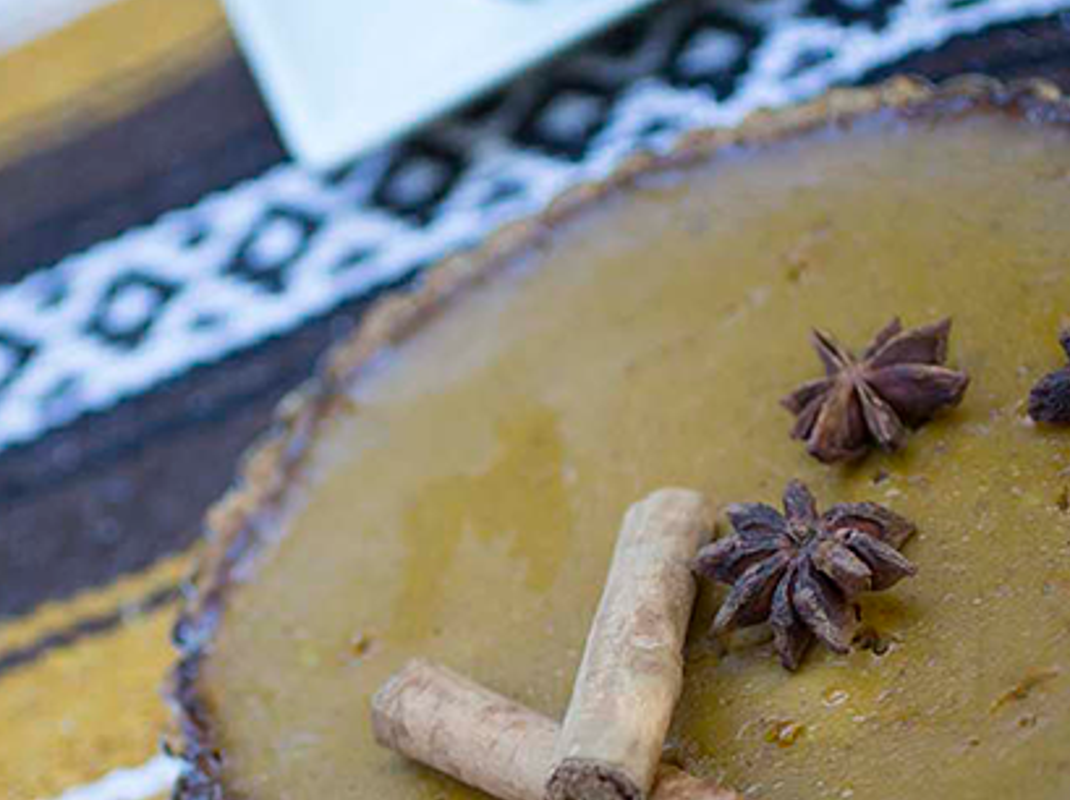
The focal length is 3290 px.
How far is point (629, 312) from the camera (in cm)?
66.5
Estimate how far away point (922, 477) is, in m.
0.605
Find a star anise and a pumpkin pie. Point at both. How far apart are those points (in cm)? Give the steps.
Star anise: at (804, 568), depth ≈ 58.6 cm
Pumpkin pie: at (945, 678), depth ≈ 57.5 cm
Gap in the image plane ≈ 3.0 cm
Depth gap = 58.6 - 57.5 = 1.1 cm
Distance = sqrt(gap in the image plane^2 + depth gap^2) = sqrt(3.0^2 + 1.1^2) = 3.2 cm
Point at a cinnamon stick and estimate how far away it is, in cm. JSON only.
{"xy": [524, 762], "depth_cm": 58.5}
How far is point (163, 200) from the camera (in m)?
0.853
